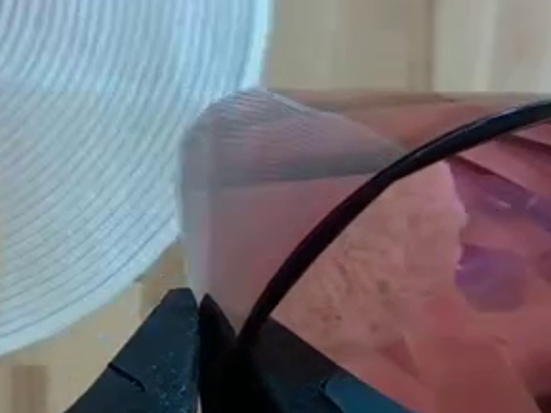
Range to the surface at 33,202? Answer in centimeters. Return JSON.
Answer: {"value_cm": 28.1}
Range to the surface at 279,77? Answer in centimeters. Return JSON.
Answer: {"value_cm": 31.7}
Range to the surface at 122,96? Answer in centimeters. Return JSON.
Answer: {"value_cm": 28.9}
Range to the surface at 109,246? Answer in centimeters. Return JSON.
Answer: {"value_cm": 29.7}
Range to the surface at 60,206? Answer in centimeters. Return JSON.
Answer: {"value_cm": 28.6}
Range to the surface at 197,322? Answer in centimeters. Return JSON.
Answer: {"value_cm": 9.1}
